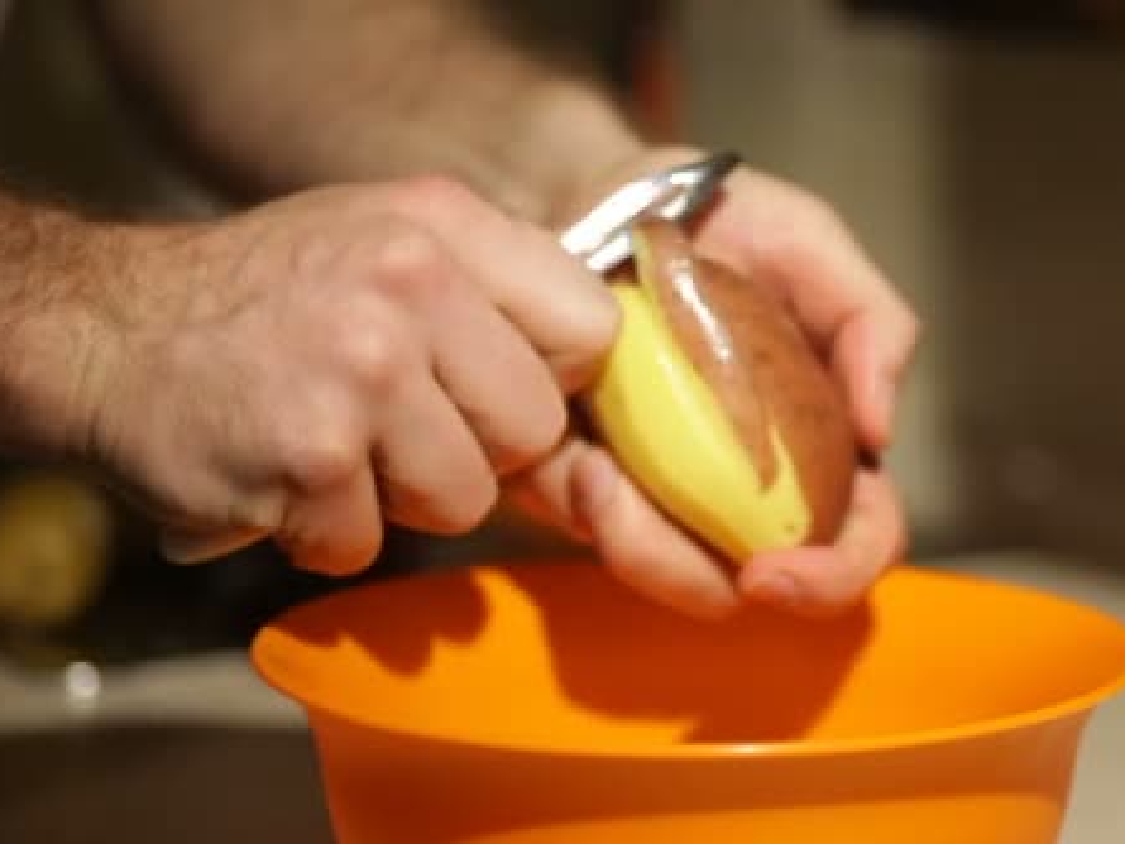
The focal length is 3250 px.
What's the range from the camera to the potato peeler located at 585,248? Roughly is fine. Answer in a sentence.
The range from the camera to the potato peeler located at 585,248 is 86 centimetres.
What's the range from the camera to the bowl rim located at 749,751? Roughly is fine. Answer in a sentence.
The range from the camera to the bowl rim located at 749,751 is 73 centimetres.
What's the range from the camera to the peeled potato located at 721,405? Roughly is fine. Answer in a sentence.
The range from the camera to the peeled potato located at 721,405 is 83 centimetres.
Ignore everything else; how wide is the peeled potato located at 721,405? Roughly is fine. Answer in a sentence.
To fit around the peeled potato located at 721,405, the fingers should spread 6 centimetres.
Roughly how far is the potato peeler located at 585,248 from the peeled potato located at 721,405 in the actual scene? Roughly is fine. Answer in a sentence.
Between the potato peeler located at 585,248 and the peeled potato located at 721,405, the distance is 6 centimetres.
